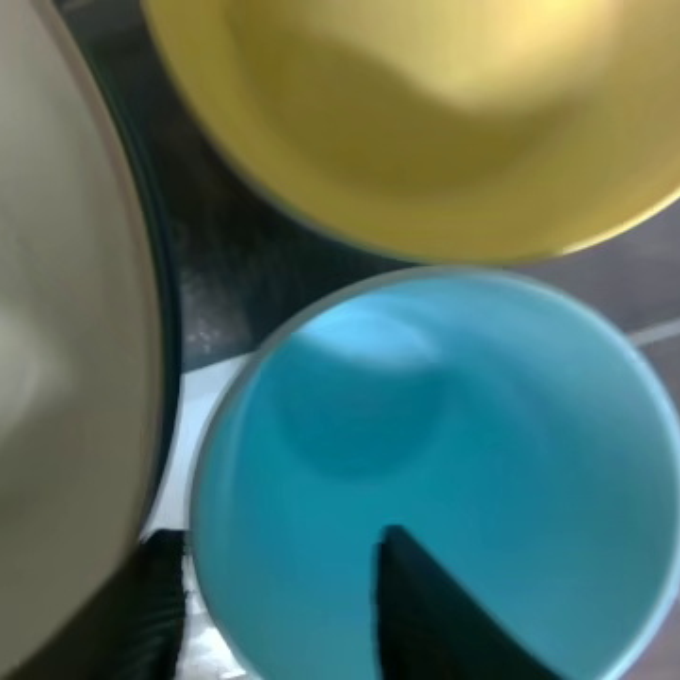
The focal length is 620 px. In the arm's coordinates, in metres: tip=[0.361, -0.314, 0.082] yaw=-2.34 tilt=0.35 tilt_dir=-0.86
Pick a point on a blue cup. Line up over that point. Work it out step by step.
Blue cup: pixel (446, 408)
Going straight down, the gripper lands at: (253, 424)
Offset right in the image: about 0.051 m
Offset up in the image: about 0.009 m
Image right, in the arm's axes = (cos(yaw), sin(yaw)) = (cos(-2.34), sin(-2.34)) = (-0.696, -0.718)
Image up, in the arm's axes = (-sin(yaw), cos(yaw)) = (0.718, -0.696)
Move = offset right * image right + offset up * image up = 0.051 * (-0.696, -0.718) + 0.009 * (0.718, -0.696) = (-0.029, -0.043) m
New position = tip + move = (0.361, -0.314) + (-0.029, -0.043) = (0.332, -0.357) m
Distance to move = sqrt((-0.029)^2 + (-0.043)^2) = 0.052 m
Already lined up (within 0.02 m)? 0.052 >= 0.02, so no
